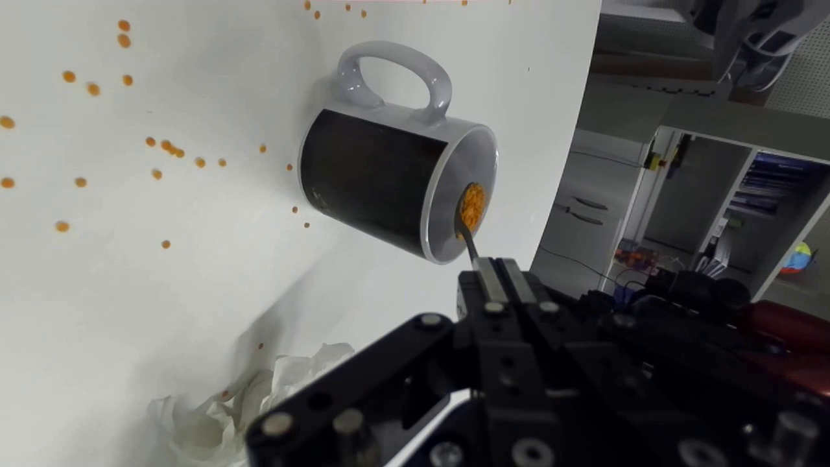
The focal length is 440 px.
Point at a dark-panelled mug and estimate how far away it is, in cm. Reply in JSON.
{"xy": [375, 178], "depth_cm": 24.5}
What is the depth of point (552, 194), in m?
0.855
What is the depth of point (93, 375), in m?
0.218
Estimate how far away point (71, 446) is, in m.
0.222
